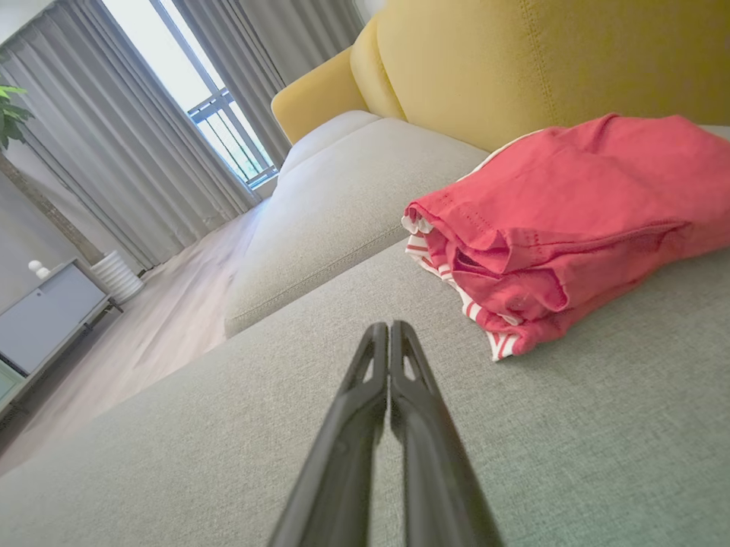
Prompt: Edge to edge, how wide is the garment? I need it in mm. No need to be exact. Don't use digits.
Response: one hundred seventy millimetres

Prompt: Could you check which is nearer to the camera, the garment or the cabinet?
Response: the garment

